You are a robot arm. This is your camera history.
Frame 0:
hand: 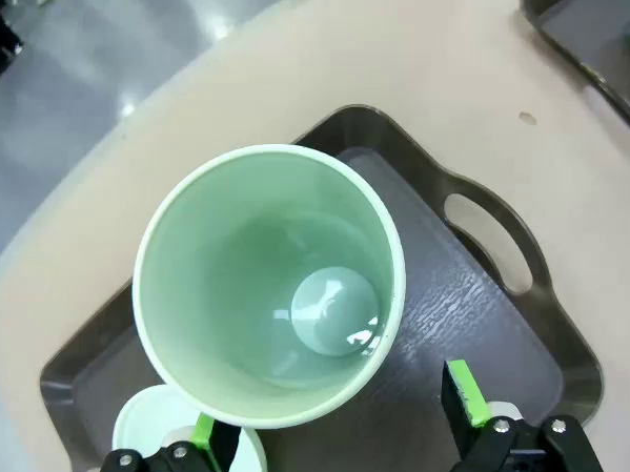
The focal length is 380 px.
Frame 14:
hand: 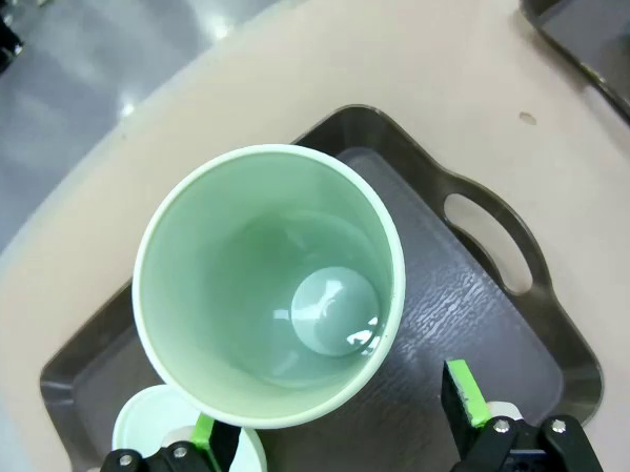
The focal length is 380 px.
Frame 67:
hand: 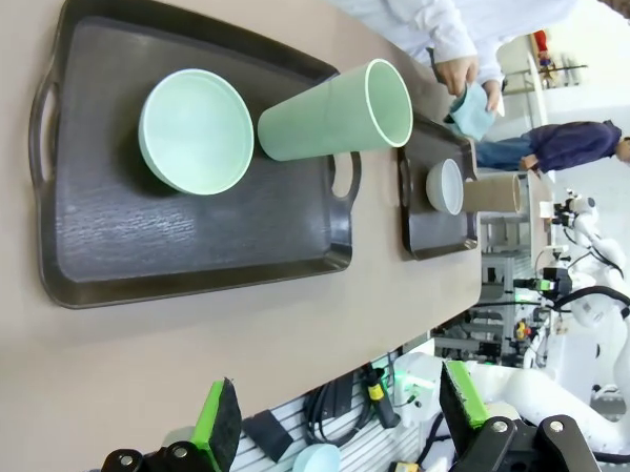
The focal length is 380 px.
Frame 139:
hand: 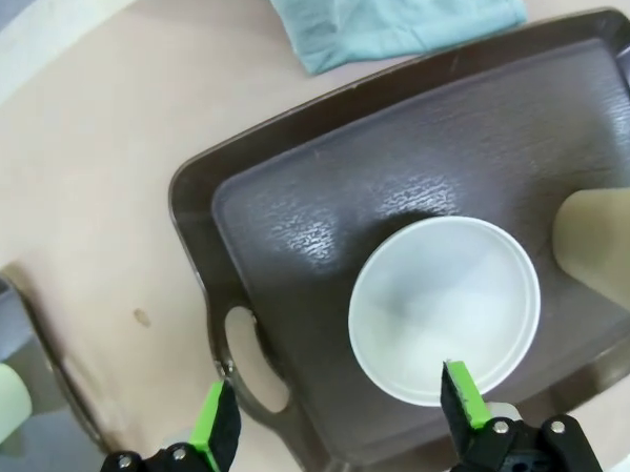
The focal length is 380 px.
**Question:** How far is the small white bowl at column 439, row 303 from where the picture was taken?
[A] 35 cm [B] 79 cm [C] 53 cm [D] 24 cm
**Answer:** D

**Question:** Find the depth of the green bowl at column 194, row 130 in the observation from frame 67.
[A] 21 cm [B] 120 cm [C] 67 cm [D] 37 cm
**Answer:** D

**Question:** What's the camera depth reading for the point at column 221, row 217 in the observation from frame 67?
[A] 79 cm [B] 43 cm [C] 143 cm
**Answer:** B

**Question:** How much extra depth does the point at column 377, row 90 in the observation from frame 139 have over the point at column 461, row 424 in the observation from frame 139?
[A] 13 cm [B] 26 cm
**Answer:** A

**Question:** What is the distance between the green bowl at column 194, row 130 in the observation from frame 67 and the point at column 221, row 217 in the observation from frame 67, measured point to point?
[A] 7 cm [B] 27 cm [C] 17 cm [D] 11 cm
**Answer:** D

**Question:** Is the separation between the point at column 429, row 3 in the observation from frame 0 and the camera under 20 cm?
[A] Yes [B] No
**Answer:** B

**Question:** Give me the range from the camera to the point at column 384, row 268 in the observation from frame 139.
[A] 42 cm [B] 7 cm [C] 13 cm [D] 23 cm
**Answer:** D

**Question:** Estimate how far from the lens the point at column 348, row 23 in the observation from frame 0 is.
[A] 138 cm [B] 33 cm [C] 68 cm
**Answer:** B

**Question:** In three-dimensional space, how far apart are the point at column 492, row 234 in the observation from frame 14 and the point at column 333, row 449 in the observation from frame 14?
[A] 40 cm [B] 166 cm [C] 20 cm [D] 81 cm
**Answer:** C

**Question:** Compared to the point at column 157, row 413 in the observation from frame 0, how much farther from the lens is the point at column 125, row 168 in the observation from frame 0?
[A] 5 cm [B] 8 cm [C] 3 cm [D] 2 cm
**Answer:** B

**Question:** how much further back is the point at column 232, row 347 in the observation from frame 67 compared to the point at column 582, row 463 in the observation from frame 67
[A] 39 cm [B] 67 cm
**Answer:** A

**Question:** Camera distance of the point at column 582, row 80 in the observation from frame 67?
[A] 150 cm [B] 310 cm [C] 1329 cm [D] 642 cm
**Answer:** B

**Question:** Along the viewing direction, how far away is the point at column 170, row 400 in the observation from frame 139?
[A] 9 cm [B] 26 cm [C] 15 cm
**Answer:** B

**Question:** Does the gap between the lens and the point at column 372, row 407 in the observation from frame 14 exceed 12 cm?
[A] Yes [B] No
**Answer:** A

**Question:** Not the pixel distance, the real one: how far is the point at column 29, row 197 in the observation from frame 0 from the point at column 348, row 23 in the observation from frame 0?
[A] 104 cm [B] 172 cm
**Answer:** B

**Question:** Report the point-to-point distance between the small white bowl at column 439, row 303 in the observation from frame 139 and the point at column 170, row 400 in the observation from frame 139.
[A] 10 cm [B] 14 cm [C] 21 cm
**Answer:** C

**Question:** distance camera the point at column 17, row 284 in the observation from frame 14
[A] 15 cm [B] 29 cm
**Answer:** B

